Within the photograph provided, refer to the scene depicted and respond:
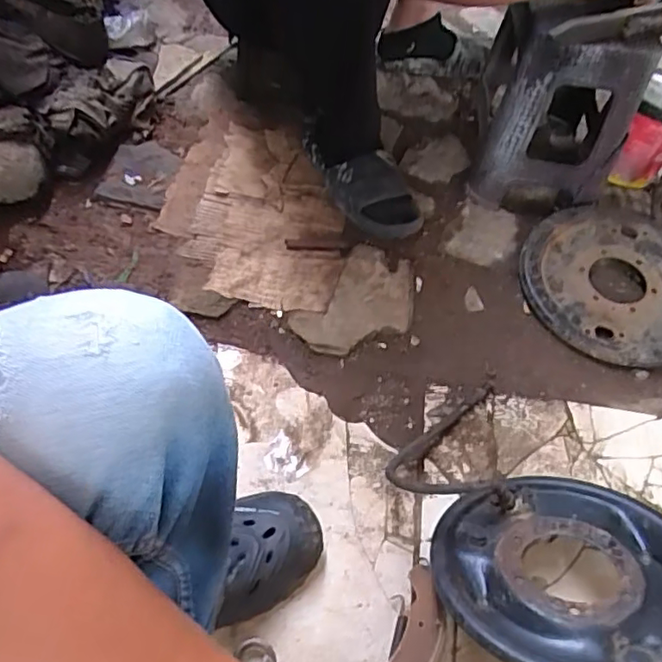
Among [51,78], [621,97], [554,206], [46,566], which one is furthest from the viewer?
[554,206]

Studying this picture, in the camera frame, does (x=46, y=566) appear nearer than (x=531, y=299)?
Yes

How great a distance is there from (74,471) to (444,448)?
59.6 centimetres

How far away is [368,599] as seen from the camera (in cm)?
67.7

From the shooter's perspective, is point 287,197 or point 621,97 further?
point 287,197

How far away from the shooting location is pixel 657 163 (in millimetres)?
1061

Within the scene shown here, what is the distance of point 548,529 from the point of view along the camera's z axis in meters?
0.67

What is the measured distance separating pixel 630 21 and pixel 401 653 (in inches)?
34.12

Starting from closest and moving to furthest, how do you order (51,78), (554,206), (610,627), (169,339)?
(169,339) → (610,627) → (51,78) → (554,206)

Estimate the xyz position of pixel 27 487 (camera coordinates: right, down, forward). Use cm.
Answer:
(-12.9, 6.6, 25.5)

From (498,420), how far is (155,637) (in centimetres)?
64.2

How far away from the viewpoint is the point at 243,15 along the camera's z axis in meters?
0.85

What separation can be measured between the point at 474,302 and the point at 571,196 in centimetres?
29.1

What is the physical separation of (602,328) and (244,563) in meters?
0.63

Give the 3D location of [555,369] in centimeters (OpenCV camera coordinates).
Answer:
(33.0, 5.6, 88.2)

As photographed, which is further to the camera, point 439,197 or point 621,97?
point 439,197

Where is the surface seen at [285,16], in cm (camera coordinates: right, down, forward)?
(-6.2, -43.0, 80.3)

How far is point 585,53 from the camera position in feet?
2.78

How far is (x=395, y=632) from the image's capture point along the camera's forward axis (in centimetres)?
65.7

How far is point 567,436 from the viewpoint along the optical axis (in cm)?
82.1

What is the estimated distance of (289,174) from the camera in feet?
3.41

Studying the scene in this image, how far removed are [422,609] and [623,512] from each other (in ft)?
0.83

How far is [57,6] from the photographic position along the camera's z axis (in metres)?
1.00
